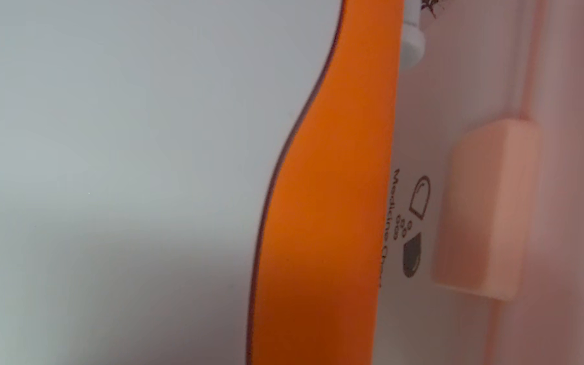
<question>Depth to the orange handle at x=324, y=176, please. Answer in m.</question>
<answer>Roughly 0.099 m from the viewpoint.</answer>
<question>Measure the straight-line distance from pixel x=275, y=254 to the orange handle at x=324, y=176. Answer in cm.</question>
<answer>They're about 1.9 cm apart.</answer>
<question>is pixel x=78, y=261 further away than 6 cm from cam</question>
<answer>Yes.</answer>
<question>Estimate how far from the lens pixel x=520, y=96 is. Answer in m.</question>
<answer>It's about 0.145 m away.</answer>
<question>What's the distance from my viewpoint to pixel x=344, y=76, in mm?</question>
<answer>Its depth is about 102 mm.</answer>
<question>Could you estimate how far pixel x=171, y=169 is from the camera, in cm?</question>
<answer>Close to 9.3 cm.</answer>
